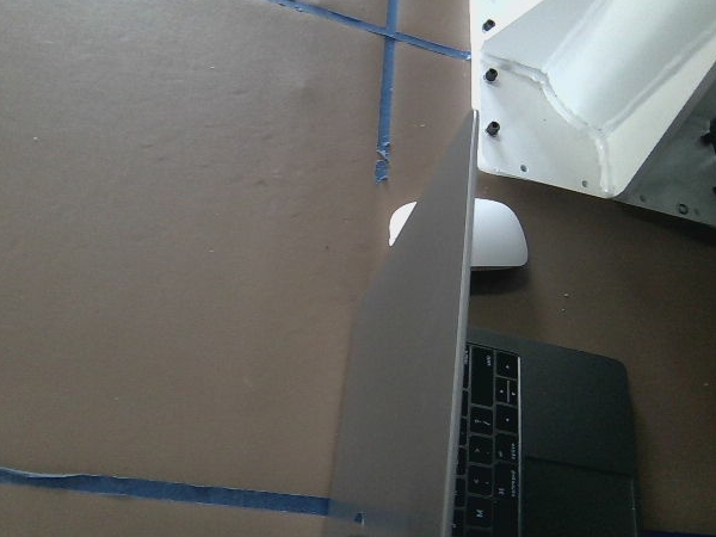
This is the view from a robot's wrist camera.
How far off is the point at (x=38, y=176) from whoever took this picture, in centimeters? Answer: 36.2
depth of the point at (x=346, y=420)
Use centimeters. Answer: 32.7
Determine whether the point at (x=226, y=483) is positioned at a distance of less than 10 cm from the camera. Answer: no
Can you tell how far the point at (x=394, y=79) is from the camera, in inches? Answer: 18.9
